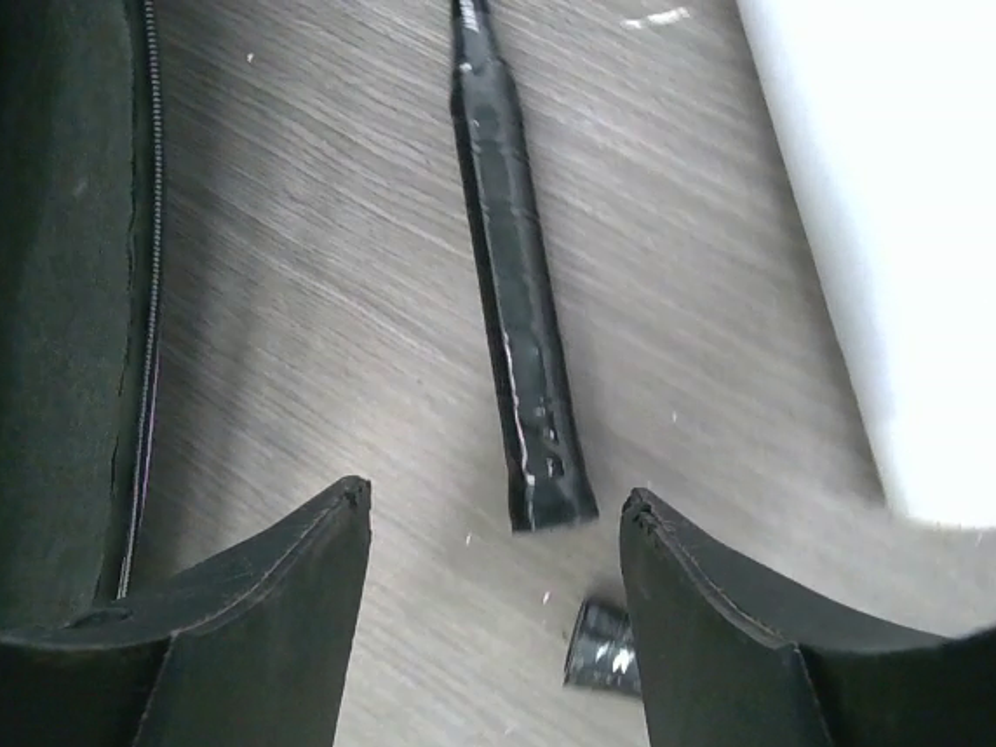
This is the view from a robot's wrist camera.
Prompt: How far must the arm move sideways so the gripper is aligned with the long white tube (centimeters)?
Response: right: 11.0 cm

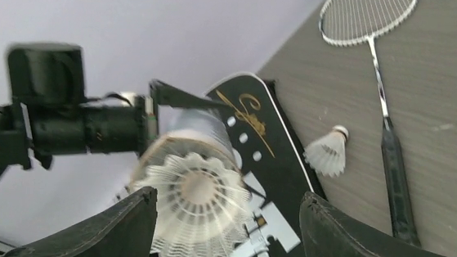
Prompt: How far must the arm move sideways so the gripper is aligned with the white shuttlecock @ (324,155) (centimeters)?
Response: right: 14.0 cm

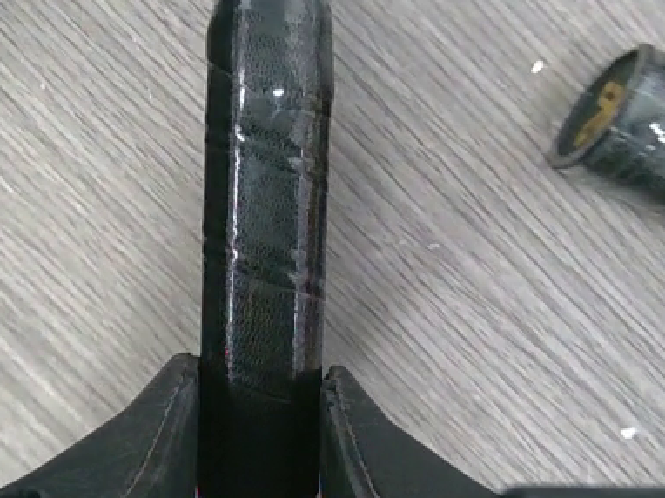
Prompt: How far must the arm move sideways so the gripper is aligned with the black handle @ (650,129) (centimeters)?
Response: right: 8.0 cm

